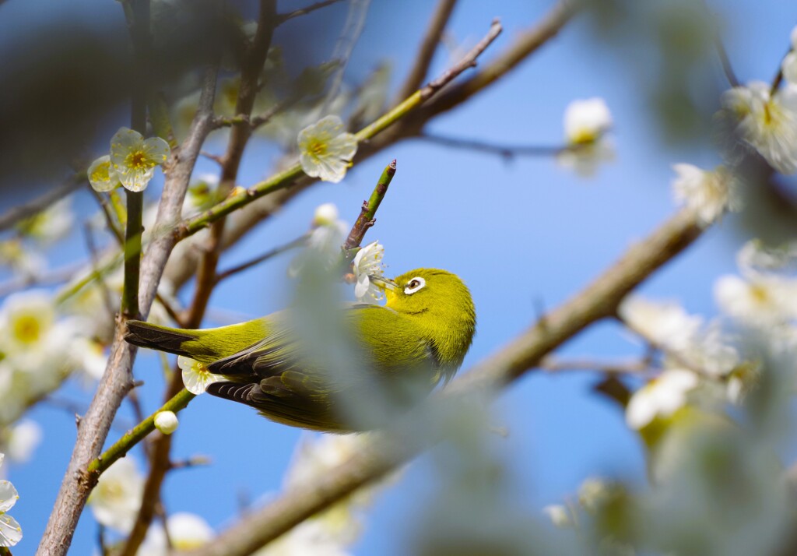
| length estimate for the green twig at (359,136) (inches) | 4.8 |
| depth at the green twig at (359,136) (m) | 0.385 |
